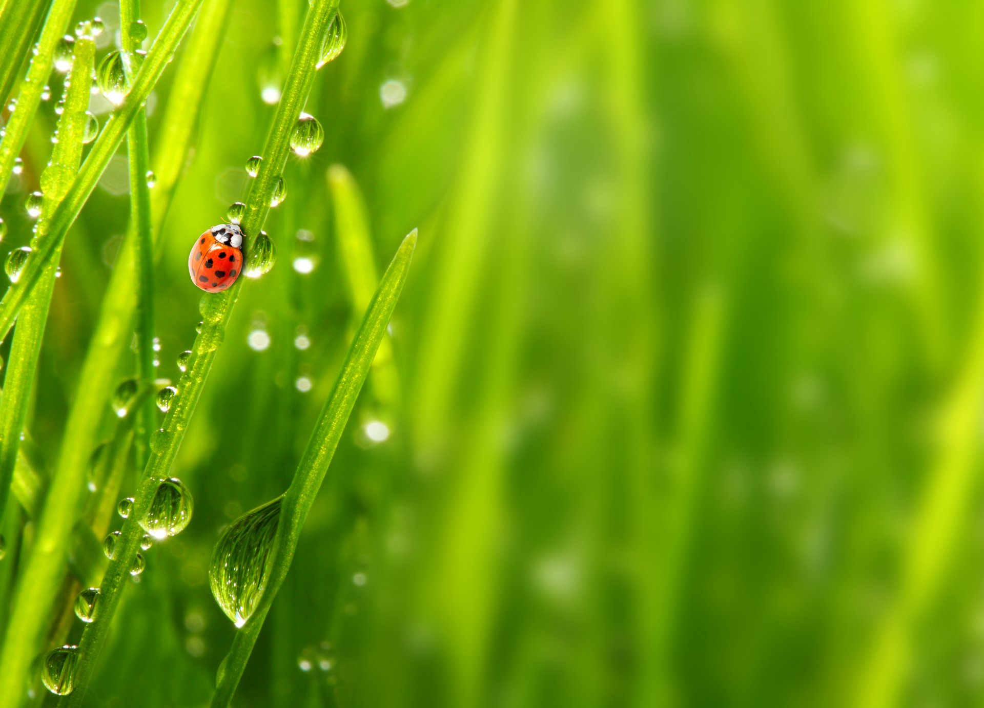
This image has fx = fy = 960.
Along the camera's viewing axis, the blade of grass with dew at x=361, y=270 is 11 centimeters out.
The red ladybug shell sits 9 centimeters from the camera.
The distance between the lens and the small round droplet at x=167, y=508 is 8 centimeters.
